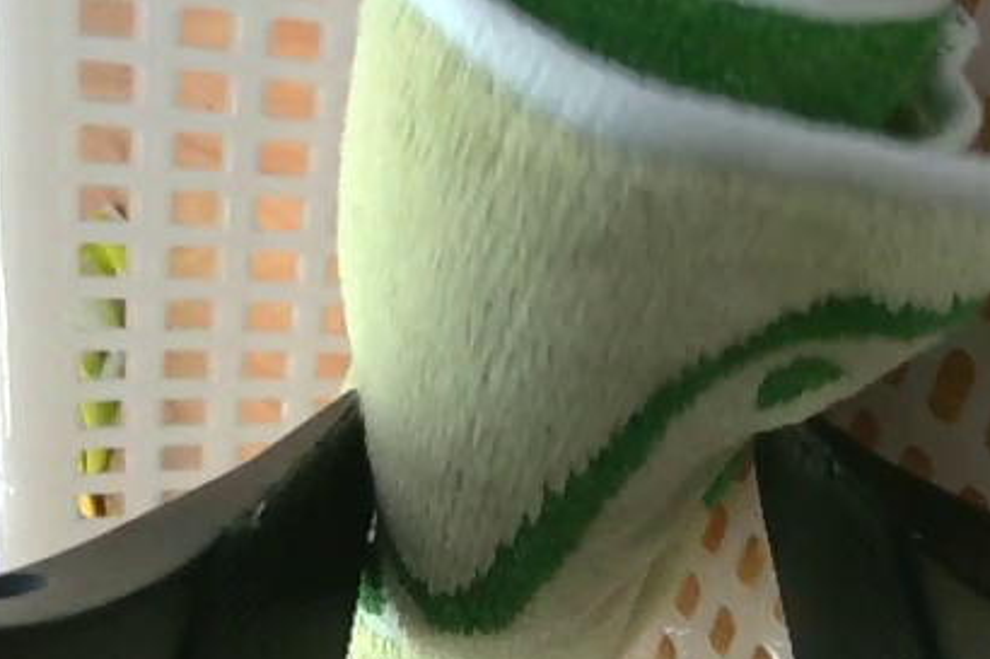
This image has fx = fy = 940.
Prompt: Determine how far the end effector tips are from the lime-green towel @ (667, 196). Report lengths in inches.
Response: 3.2

